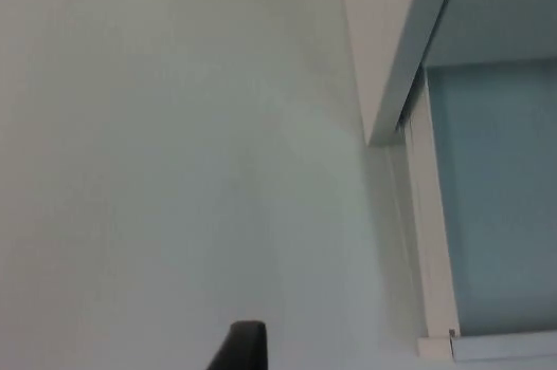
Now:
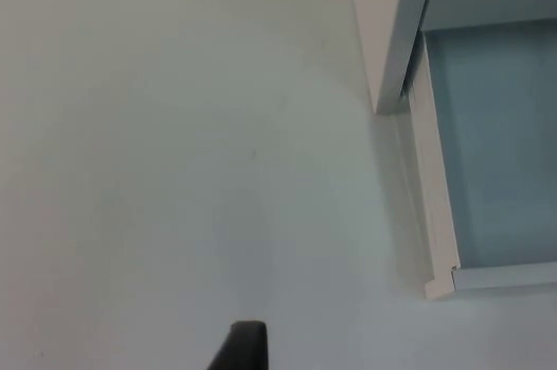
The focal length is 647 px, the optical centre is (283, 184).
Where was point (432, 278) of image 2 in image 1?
[426, 335]
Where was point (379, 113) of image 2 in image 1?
[372, 145]
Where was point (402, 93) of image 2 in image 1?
[398, 125]
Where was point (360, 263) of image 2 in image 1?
[347, 313]
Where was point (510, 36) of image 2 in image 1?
[516, 70]
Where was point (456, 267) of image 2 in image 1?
[455, 333]
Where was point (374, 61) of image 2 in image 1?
[369, 92]
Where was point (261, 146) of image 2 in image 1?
[243, 178]
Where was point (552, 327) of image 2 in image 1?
out of view
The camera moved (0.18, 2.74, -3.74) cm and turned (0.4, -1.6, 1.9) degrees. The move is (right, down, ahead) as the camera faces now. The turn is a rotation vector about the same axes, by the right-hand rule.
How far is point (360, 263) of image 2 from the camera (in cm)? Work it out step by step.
In image 1: (347, 313)
Lens distortion: small
Corrected for the turn = (347, 313) rotated by (-0.4, 1.6, -1.9) degrees = (370, 316)
Disparity in y = 316 - 263 = 53 px
Pixels from centre = 316 - 184 = 132 px
Depth = (focal length · move down - pixels from centre · move ahead) / disparity = (647 · 2.74 - 132 · (-3.74)) / 53 = (1772.78 - (-493.68)) / 53 = 2266.46 / 53 = 42.8 cm
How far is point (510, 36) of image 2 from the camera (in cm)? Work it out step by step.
In image 1: (516, 70)
Lens distortion: small
Corrected for the turn = (516, 70) rotated by (-0.4, 1.6, -1.9) degrees = (532, 65)
Disparity in y = 65 - 36 = 29 px
Pixels from centre = 65 - 184 = -119 px
Depth = (focal length · move down - pixels from centre · move ahead) / disparity = (647 · 2.74 - (-119) · (-3.74)) / 29 = (1772.78 - 445.06) / 29 = 1327.72 / 29 = 45.8 cm
